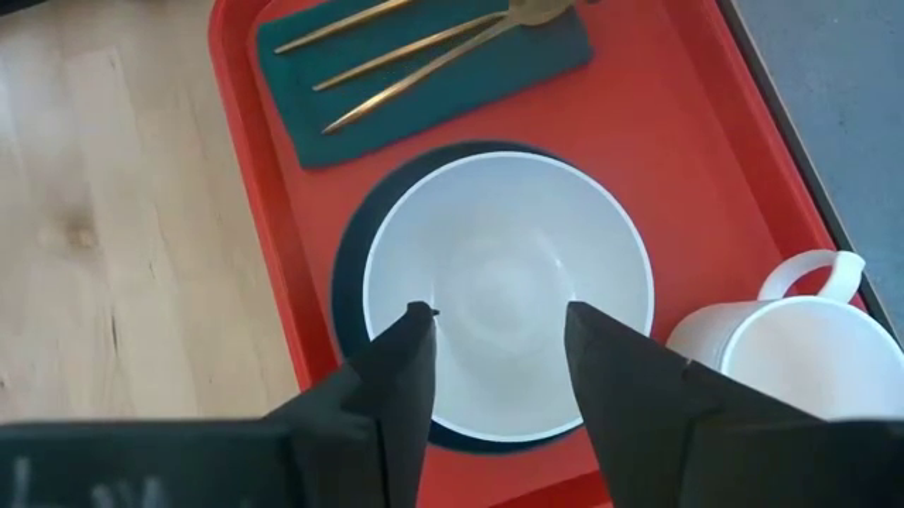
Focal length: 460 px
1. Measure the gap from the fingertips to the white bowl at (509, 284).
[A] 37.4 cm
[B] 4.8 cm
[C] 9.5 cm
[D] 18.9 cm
D
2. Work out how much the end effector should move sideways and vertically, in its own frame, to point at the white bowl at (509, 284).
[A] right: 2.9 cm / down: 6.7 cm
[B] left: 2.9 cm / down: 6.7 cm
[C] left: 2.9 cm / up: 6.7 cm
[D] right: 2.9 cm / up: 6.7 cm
A
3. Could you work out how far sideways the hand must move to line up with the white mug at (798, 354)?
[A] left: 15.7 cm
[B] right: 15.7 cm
B
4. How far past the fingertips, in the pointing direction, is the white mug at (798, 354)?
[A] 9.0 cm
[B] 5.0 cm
A
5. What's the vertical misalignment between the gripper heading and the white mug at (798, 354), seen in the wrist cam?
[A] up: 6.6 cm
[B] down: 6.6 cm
B
